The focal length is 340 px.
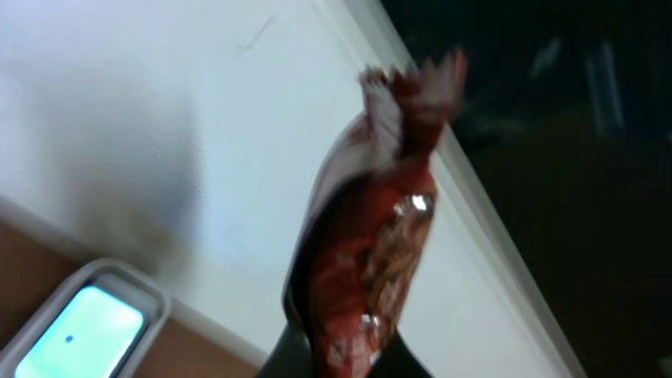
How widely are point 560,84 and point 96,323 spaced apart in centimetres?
43.0

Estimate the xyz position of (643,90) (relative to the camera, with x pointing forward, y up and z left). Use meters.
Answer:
(0.274, 0.079, -0.252)

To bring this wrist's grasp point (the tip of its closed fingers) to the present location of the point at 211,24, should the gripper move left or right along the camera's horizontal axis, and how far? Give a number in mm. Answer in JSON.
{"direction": "left", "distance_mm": 76}

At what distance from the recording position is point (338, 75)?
0.755 feet

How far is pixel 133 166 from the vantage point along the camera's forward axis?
27.9cm

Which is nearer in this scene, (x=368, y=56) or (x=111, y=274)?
(x=368, y=56)

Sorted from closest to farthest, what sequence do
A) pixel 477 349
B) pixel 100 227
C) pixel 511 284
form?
1. pixel 100 227
2. pixel 511 284
3. pixel 477 349

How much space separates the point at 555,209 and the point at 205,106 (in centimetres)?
34.7

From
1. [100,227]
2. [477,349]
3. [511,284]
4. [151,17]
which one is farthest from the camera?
[477,349]

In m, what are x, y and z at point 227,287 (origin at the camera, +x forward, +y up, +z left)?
(0.377, -0.110, 0.117)

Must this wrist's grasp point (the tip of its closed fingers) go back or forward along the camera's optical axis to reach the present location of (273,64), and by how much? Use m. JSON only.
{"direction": "forward", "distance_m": 0.131}

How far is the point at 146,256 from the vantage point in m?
0.349

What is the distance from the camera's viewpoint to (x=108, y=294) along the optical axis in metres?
0.305

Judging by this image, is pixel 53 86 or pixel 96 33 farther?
pixel 53 86

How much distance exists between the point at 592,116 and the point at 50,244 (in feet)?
1.717

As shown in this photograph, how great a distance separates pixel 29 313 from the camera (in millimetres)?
313

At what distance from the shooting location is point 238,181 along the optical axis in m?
0.286

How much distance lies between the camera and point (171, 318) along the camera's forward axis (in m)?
0.419

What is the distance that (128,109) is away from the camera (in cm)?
24.8

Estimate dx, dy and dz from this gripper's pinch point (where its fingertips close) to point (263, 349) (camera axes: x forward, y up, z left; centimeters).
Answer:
(36.9, -18.6, 9.5)

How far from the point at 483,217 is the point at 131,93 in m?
0.319

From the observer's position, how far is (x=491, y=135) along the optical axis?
29.9cm

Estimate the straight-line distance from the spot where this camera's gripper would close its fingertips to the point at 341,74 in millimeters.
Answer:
175

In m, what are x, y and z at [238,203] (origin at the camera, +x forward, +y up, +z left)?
(0.301, -0.014, 0.083)

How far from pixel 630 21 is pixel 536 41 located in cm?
6.3

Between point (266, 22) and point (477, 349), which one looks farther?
point (477, 349)

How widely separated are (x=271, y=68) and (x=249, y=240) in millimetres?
171
